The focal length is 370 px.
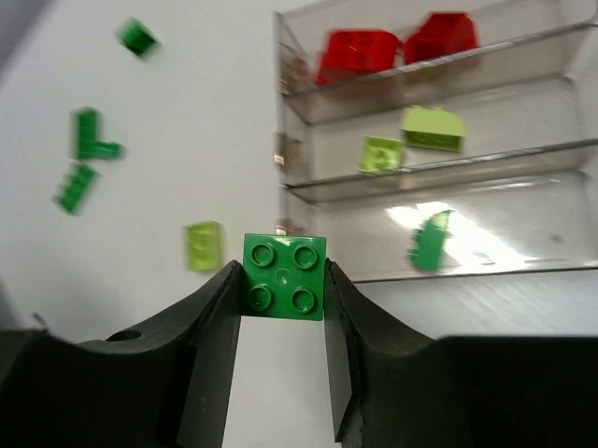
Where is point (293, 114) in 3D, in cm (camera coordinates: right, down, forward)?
(-0.5, -10.2, 32.4)

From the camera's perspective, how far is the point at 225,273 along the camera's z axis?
0.414ft

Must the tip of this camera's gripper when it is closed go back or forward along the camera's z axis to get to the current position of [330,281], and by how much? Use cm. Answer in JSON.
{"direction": "back", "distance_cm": 2.8}

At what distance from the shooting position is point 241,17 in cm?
41.4

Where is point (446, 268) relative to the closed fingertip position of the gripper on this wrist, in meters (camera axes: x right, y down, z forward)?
(0.126, 0.015, 0.149)

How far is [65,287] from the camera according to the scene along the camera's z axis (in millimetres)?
454

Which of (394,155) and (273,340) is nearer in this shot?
(394,155)

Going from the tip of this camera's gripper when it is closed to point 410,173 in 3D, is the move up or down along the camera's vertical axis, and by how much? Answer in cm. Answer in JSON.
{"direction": "up", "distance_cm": 5.7}

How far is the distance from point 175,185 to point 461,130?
298 millimetres

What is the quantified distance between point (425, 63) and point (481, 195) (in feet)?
0.375

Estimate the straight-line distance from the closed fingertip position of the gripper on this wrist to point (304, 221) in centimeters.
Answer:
17.9

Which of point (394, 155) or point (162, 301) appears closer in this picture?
point (394, 155)

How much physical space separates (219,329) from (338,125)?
289 millimetres

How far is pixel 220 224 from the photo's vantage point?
0.380 metres

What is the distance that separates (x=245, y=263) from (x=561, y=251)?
25.5 centimetres

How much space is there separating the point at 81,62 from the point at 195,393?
57.8 cm

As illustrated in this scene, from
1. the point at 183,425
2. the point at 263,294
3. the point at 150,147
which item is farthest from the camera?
the point at 150,147

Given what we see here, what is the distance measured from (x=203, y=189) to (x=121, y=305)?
6.48 inches

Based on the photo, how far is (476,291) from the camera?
0.289m

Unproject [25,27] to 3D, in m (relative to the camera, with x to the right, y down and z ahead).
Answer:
(-0.432, -0.319, 0.573)

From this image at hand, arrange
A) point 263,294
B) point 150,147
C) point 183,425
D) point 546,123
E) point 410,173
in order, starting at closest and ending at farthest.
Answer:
point 183,425, point 263,294, point 410,173, point 546,123, point 150,147

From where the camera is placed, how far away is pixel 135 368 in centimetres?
4.9

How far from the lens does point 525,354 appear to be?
3.3cm

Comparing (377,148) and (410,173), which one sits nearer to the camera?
(410,173)

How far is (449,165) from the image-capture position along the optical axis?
0.829ft

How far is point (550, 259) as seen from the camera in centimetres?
27.3

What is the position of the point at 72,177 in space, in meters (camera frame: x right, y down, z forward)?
(-0.290, -0.066, 0.464)
